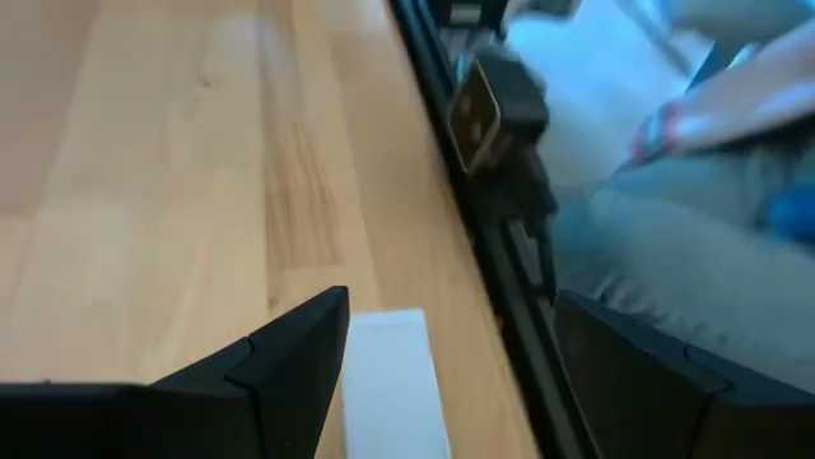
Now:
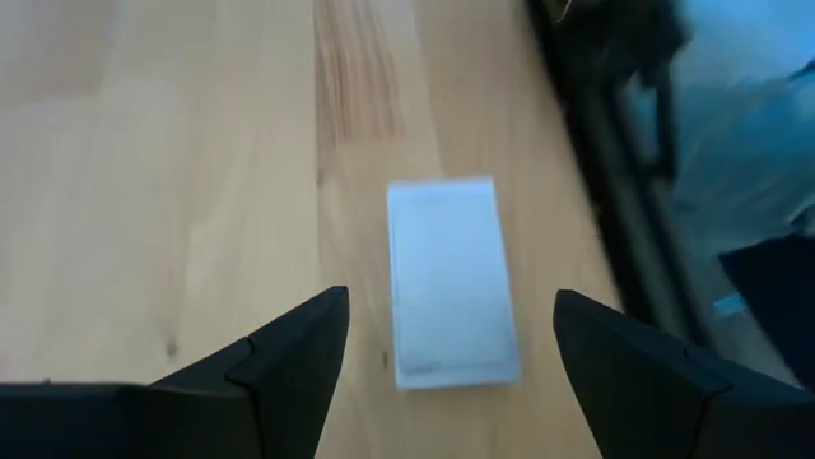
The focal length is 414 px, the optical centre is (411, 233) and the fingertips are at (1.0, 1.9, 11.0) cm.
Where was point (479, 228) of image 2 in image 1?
[415, 357]
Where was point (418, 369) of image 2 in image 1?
out of view
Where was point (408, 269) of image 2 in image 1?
[358, 397]
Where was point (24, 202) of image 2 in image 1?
out of view
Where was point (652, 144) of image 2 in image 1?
[537, 271]
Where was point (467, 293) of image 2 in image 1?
[409, 417]
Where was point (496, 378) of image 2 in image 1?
out of view
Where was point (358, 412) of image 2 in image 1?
out of view
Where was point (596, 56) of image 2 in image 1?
[494, 202]
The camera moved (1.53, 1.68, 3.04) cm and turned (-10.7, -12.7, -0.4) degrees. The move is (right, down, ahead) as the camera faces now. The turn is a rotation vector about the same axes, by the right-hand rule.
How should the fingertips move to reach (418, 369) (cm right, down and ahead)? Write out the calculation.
Match in image 1: out of view, so can't triangulate
Depth by eye ≈ 11.1 cm
Right of the camera = (x − centre x) × depth ÷ focal length = (418 − 411) × 11.1 ÷ 414 = 0.2 cm
Down from the camera = (y − centre y) × depth ÷ focal length = (369 − 233) × 11.1 ÷ 414 = 3.6 cm
Offset = (right, down, depth) − fingertips = (0.2, 3.6, 11.1) − (1.0, 1.9, 11.0) = (-0.8, 1.7, 0.1) cm
Between the fingers? maybe
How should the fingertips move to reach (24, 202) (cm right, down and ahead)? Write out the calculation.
Match in image 1: out of view, so can't triangulate
Depth by eye ≈ 15.6 cm
Right of the camera ≈ -14.8 cm
Down from the camera ≈ -1.2 cm
Offset = (right, down, depth) − fingertips = (-14.8, -1.2, 15.6) − (1.0, 1.9, 11.0) = (-15.8, -3.1, 4.6) cm
Between the fingers? no
